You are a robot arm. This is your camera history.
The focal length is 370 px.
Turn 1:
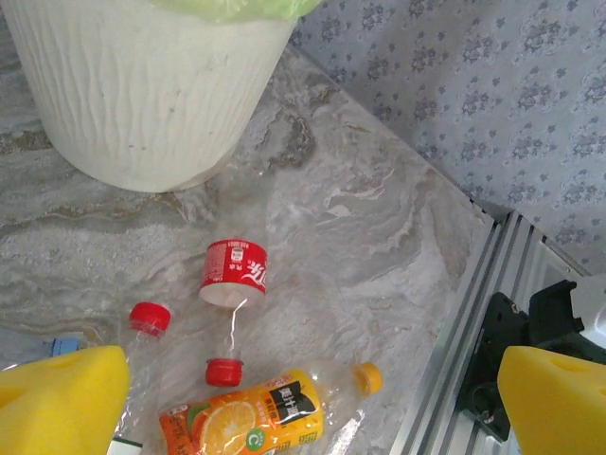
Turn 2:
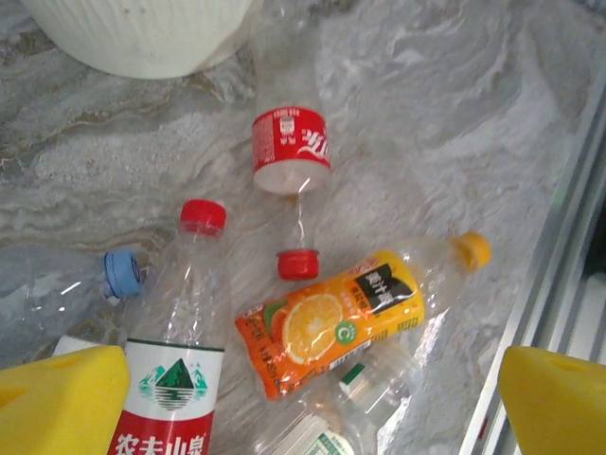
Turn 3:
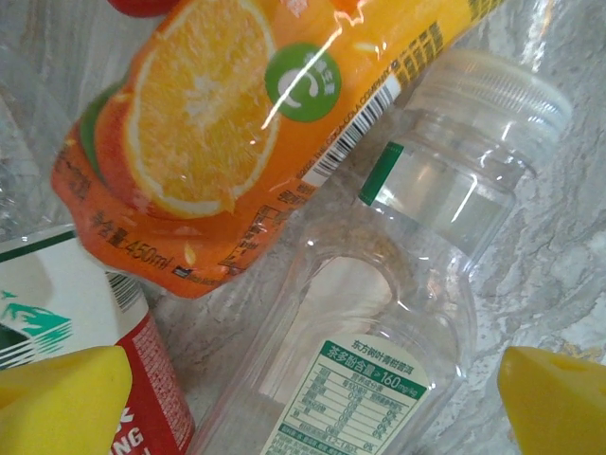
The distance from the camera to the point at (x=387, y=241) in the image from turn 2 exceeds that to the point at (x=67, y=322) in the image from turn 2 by 84 millimeters.
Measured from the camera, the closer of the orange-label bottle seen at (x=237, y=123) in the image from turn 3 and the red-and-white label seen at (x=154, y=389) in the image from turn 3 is the orange-label bottle.
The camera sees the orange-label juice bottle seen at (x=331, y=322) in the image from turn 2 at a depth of 239 millimeters.
